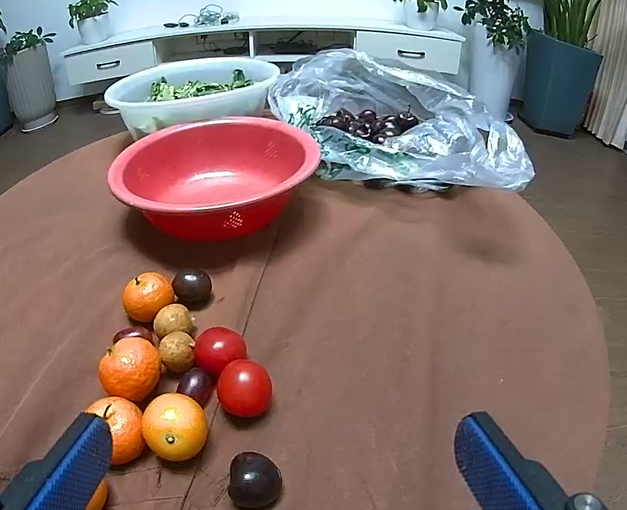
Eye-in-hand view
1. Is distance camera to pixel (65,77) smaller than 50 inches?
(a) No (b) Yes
(a) No
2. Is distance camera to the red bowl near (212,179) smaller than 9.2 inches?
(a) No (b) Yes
(a) No
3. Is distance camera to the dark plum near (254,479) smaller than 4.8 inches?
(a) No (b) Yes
(a) No
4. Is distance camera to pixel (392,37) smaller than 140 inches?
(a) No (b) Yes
(b) Yes
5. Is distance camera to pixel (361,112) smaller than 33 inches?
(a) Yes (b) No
(a) Yes
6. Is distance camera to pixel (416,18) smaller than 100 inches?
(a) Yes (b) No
(a) Yes
